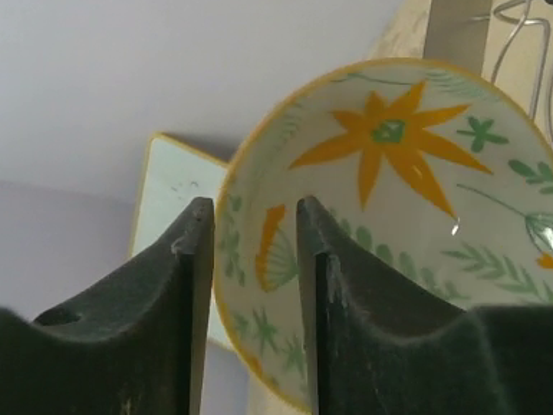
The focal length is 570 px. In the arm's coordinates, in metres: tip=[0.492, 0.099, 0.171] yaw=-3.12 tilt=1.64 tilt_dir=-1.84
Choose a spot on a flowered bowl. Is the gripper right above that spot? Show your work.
Flowered bowl: pixel (424, 160)
Spot straight below the gripper: right of the picture
Offset right in the picture ≈ 0.008 m, after correcting for the viewing angle (in raw pixels, the point is left of the landing spot)
Offset up in the picture ≈ 0.030 m
Picture right, in the arm's axes = (cos(yaw), sin(yaw)) = (cos(-3.12), sin(-3.12)) = (-1.000, -0.022)
Picture up, in the arm's axes = (-sin(yaw), cos(yaw)) = (0.022, -1.000)
Move = offset right × picture right + offset up × picture up = 0.008 × (-1.000, -0.022) + 0.030 × (0.022, -1.000) = (-0.007, -0.030) m
Target = tip + move = (0.492, 0.099) + (-0.007, -0.030) = (0.485, 0.069) m
Length of the move = √((-0.007)² + (-0.030)²) = 0.031 m
Lined up (within 0.02 m)? 0.031 ≥ 0.02, so no
